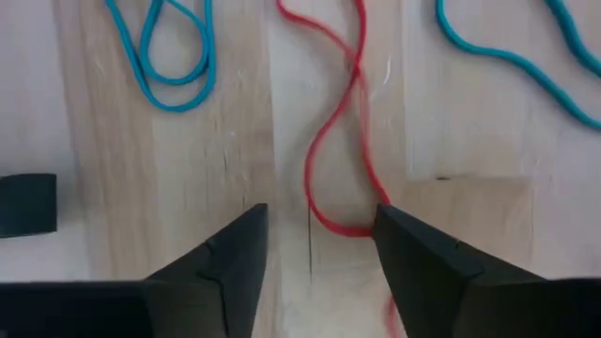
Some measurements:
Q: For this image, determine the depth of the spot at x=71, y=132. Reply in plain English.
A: I'd estimate 11.1 cm.
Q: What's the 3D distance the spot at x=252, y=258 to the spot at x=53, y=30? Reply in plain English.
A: It's about 10.9 cm.
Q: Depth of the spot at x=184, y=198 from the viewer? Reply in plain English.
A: Roughly 11.1 cm from the viewpoint.
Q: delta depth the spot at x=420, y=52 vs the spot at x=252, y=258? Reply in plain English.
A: The gap is 2.6 cm.
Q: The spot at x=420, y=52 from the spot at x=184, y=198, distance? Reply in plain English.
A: That's roughly 9.8 cm.
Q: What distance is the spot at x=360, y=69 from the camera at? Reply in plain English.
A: 10.6 cm from the camera.
